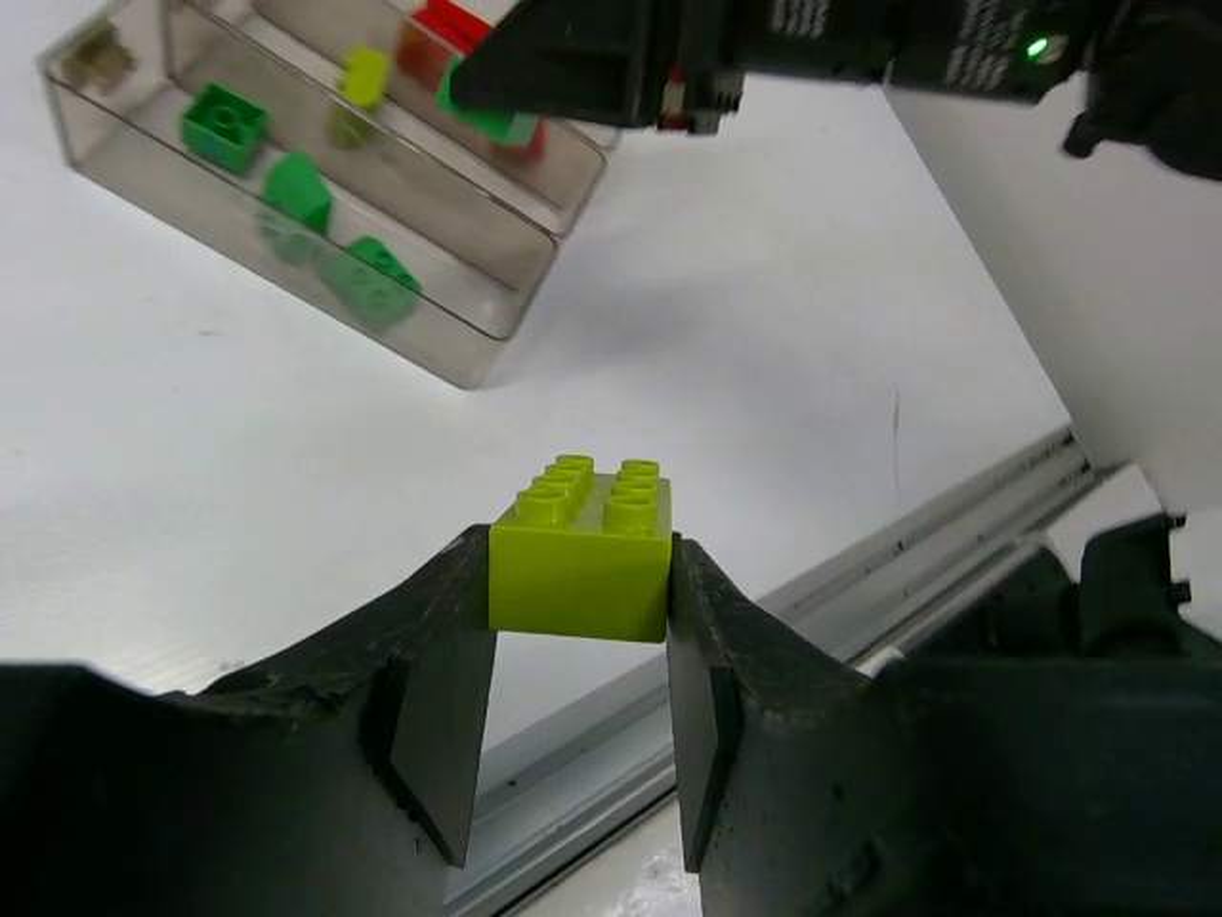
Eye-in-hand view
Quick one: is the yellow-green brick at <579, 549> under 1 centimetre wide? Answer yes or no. No
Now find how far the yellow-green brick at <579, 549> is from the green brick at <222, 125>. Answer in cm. 36.7 centimetres
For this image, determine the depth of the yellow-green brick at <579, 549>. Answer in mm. 129 millimetres
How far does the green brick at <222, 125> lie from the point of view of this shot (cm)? 37.9 centimetres
